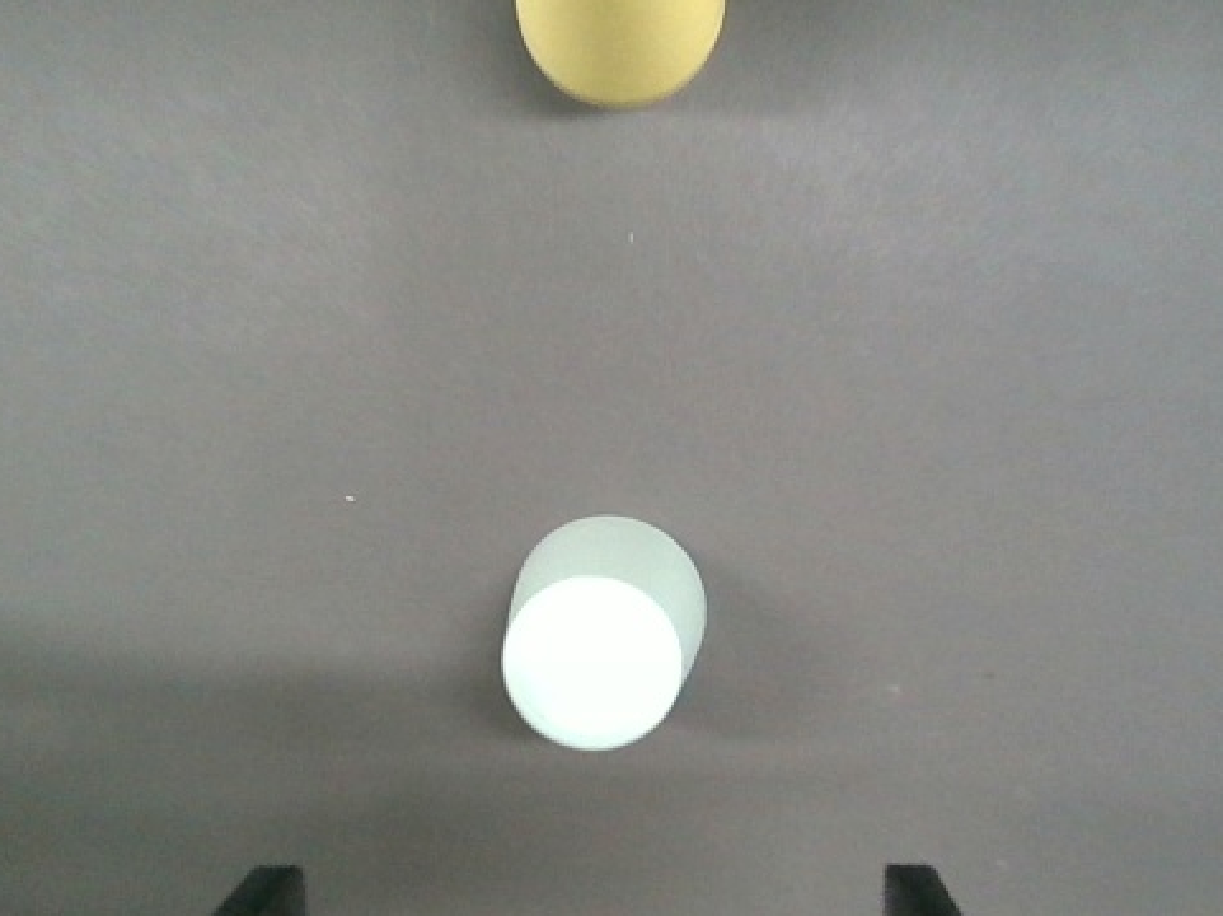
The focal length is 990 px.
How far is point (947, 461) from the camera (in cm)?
38.0
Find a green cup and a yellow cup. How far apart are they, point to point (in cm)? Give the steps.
Green cup: at (603, 629), depth ~ 29.7 cm
Yellow cup: at (619, 13), depth ~ 30.2 cm
Offset across the image ~ 19.0 cm
Depth offset = 30.2 - 29.7 = 0.5 cm
Straight-line distance = sqrt(offset across the image**2 + depth offset**2) = sqrt(19.0**2 + 0.5**2) = 19.0 cm
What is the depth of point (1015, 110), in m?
0.361
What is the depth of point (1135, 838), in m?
0.400
